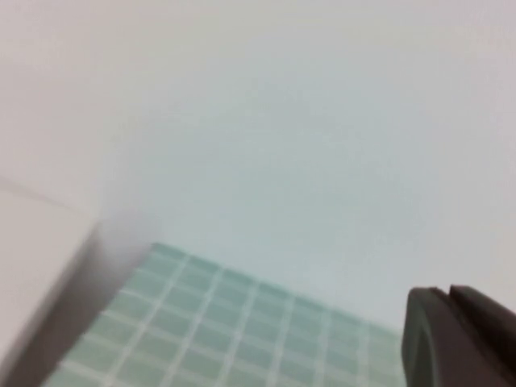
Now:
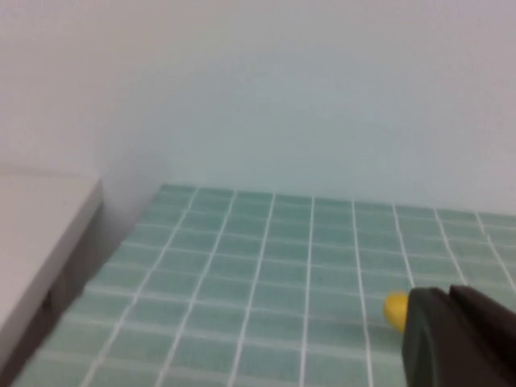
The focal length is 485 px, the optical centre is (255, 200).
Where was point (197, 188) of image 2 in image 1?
[187, 255]
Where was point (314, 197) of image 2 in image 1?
[294, 295]
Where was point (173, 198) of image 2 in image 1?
[162, 264]
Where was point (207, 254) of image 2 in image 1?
[178, 343]
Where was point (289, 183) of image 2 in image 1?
[274, 275]
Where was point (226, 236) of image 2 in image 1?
[200, 324]
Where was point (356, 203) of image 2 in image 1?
[332, 311]
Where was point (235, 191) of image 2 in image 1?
[222, 267]
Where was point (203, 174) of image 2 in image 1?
[196, 245]
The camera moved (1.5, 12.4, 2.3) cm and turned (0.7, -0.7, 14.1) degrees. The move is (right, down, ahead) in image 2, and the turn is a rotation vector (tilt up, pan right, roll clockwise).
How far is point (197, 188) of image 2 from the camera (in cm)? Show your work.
Same point in image 1: (187, 255)
Lens distortion: small
Corrected for the turn = (187, 255) rotated by (-0.7, 0.7, -14.1) degrees = (209, 275)
Shift in y = 275 - 188 = 87 px
Pixels from centre = 275 - 200 = 75 px
Depth = (focal length · move down - pixels from centre · move ahead) / shift = (485 · 12.4 - 75 · 2.3) / 87 = (6014 - 172.5) / 87 = 5841.5 / 87 = 67.1 cm
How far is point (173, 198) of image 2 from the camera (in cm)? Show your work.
Same point in image 1: (162, 264)
Lens distortion: small
Corrected for the turn = (162, 264) rotated by (-0.7, 0.7, -14.1) degrees = (187, 290)
Shift in y = 290 - 198 = 92 px
Pixels from centre = 290 - 200 = 90 px
Depth = (focal length · move down - pixels from centre · move ahead) / shift = (485 · 12.4 - 90 · 2.3) / 92 = (6014 - 207) / 92 = 5807 / 92 = 63.1 cm
